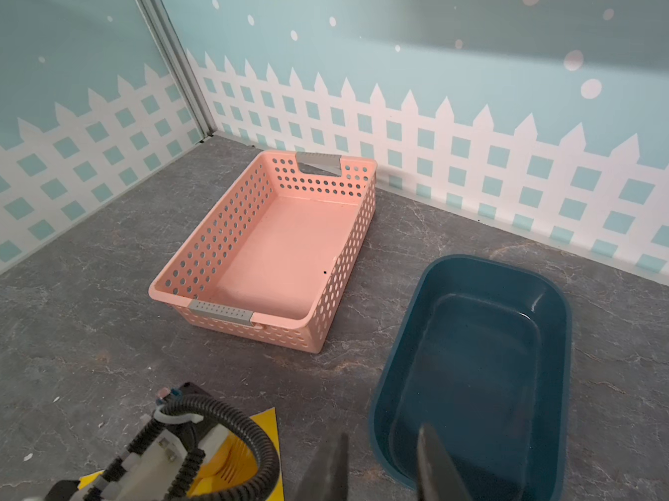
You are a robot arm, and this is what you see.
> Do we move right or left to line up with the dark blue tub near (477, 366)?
Looks like right.
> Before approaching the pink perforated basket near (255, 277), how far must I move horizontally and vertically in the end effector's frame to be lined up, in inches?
The gripper should go 7.2 in to the left and 6.3 in down.
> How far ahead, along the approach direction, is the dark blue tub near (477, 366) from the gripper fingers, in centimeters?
Approximately 23.2 cm.
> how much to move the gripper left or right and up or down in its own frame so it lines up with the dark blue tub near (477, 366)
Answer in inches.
The sideways and vertical offset from the gripper's axis to the dark blue tub near (477, 366) is 4.5 in to the right and 7.5 in down.
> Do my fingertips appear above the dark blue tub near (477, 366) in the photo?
No.
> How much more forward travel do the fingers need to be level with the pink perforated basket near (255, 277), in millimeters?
About 377 mm, forward only.
